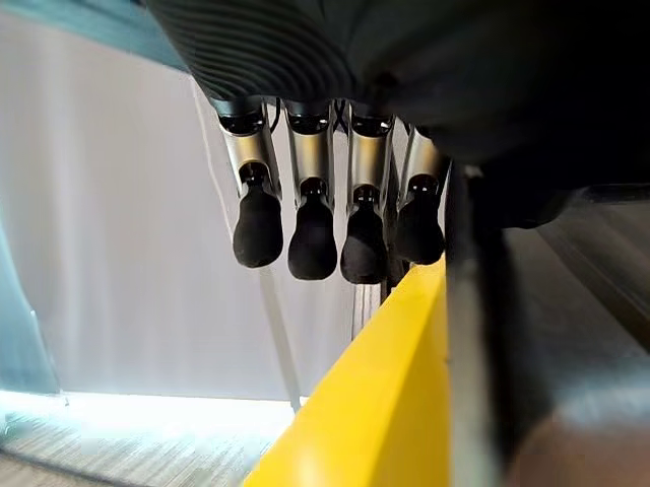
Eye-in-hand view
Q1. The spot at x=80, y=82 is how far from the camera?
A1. 86.3 centimeters

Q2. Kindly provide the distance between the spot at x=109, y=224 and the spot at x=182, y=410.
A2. 63.4 centimeters

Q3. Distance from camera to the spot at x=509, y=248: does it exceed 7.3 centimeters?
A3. Yep

